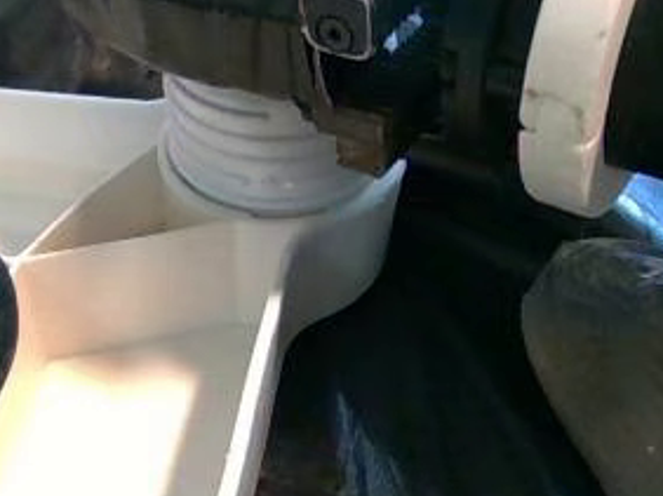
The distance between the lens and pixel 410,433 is 188 mm.
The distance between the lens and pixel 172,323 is 184 mm.
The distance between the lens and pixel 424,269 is 211 mm.
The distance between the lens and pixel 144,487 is 165 mm.
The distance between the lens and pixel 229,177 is 175 mm.
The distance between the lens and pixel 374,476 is 182 mm.
